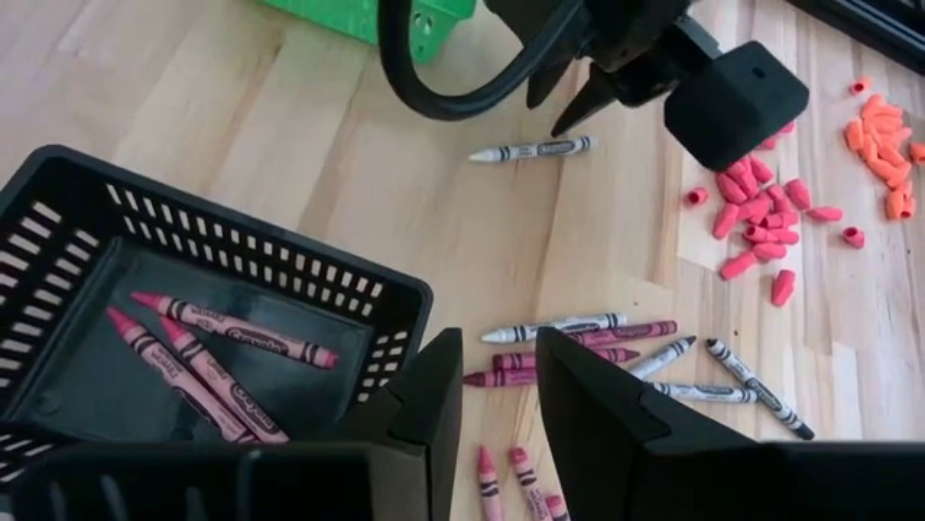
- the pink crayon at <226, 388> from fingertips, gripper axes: Left: 11.2 centimetres, down: 6.6 centimetres, forward: 7.4 centimetres.
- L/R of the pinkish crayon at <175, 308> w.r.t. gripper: Left.
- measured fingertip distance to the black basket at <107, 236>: 19.5 centimetres.
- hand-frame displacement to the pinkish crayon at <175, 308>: Left: 13.5 centimetres, down: 3.5 centimetres, forward: 8.8 centimetres.
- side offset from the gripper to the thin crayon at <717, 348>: Right: 15.2 centimetres.
